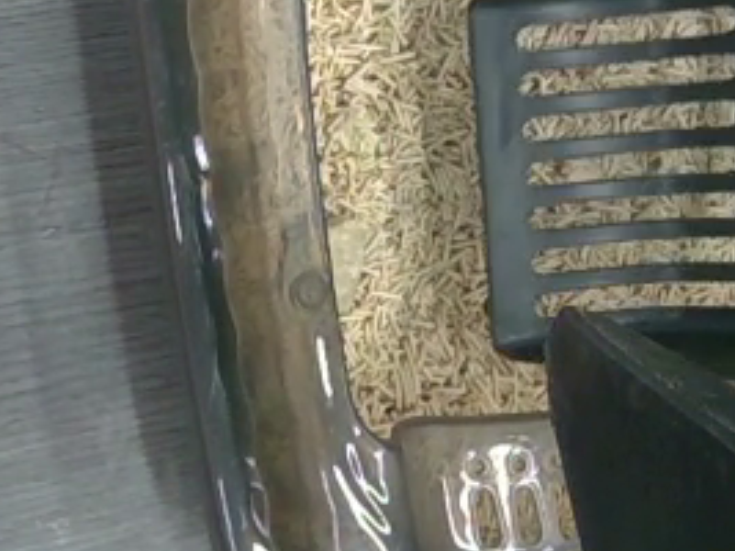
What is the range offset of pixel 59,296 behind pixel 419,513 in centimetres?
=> 4.7
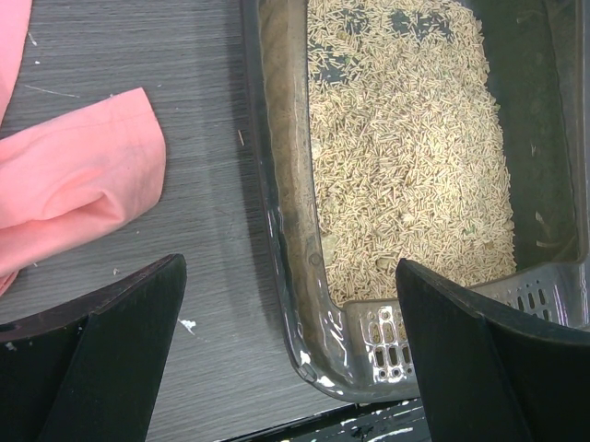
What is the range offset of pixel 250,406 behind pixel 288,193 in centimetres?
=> 7.1
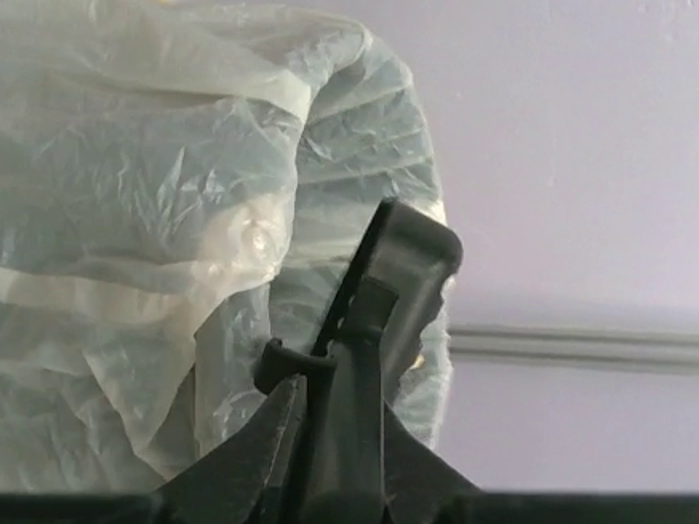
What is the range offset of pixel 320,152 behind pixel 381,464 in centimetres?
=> 23.4
